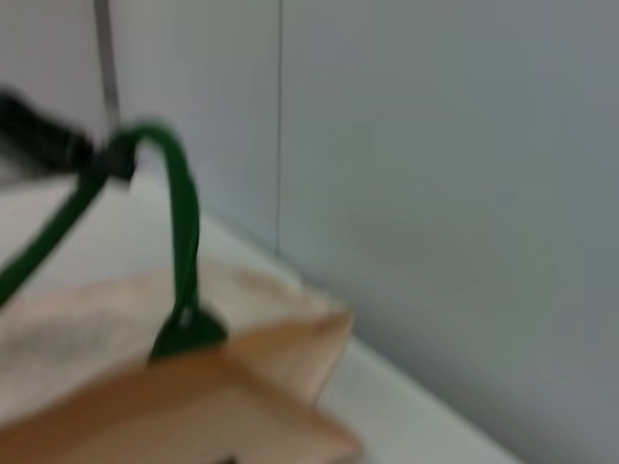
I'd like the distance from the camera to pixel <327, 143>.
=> Pixel <327, 143> sits about 51.3 cm away.
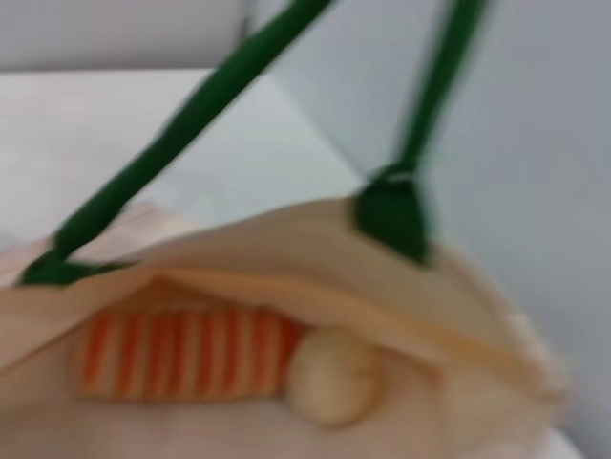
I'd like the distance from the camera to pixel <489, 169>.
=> Pixel <489, 169> sits about 49.1 cm away.
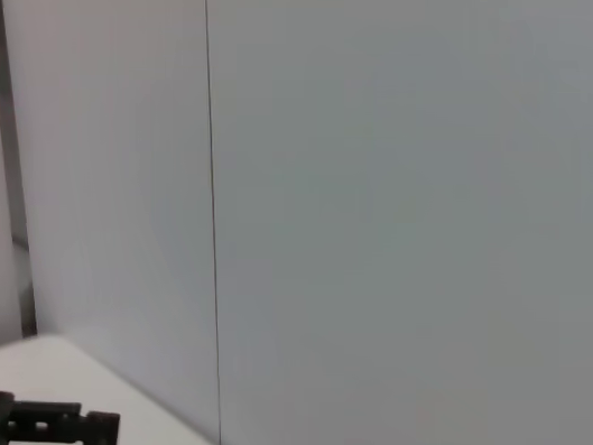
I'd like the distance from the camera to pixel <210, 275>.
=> Pixel <210, 275> sits about 61.2 cm away.
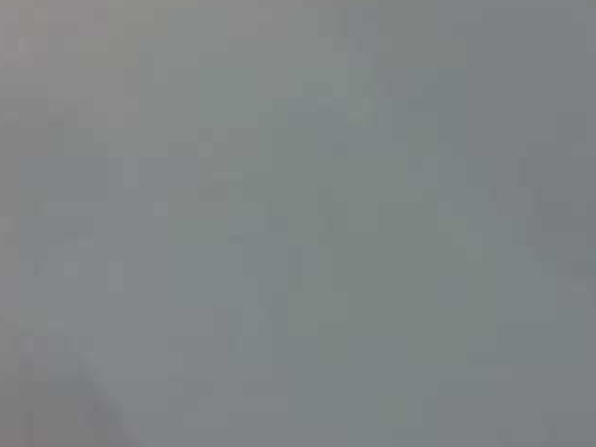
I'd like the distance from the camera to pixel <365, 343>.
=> Pixel <365, 343> sits about 25.1 cm away.
